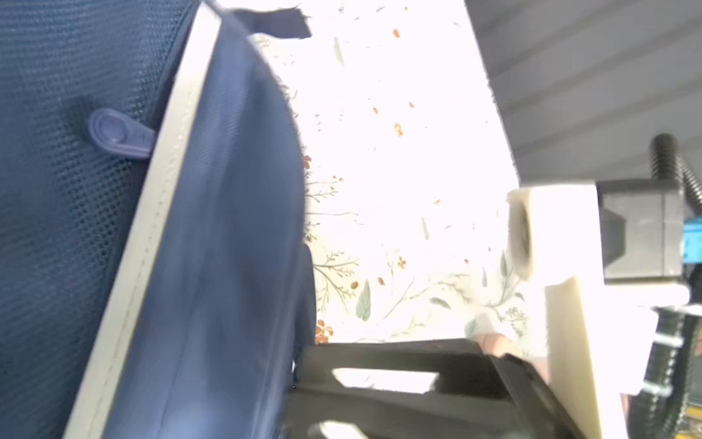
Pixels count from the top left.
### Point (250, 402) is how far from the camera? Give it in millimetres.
165 mm

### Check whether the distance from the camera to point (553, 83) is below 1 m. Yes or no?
yes

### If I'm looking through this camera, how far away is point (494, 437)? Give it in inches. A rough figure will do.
5 in

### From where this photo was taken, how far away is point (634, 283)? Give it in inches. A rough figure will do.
6 in

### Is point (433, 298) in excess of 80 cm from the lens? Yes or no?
no

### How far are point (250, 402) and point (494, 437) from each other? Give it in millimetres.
88 mm

